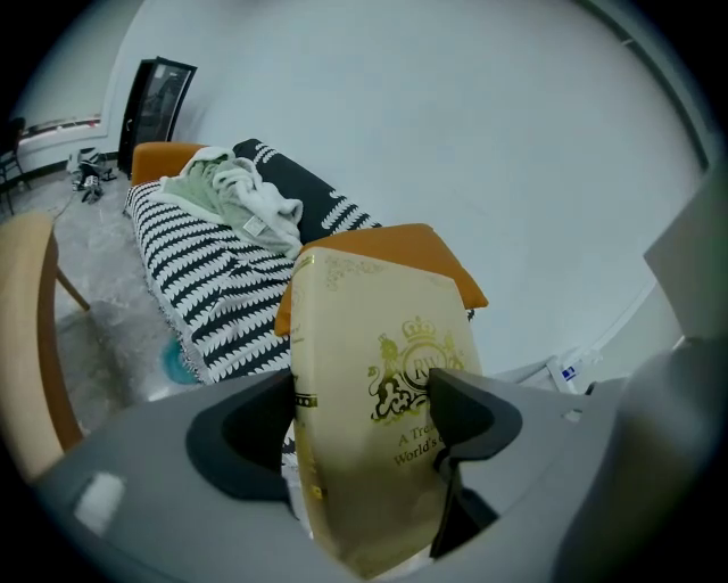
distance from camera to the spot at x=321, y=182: 0.679 metres.
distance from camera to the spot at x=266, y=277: 0.484 metres.
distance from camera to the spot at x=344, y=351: 0.099 metres.
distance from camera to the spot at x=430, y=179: 0.558 metres.
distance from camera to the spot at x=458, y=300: 0.156 metres.
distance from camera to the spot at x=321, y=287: 0.107 metres.
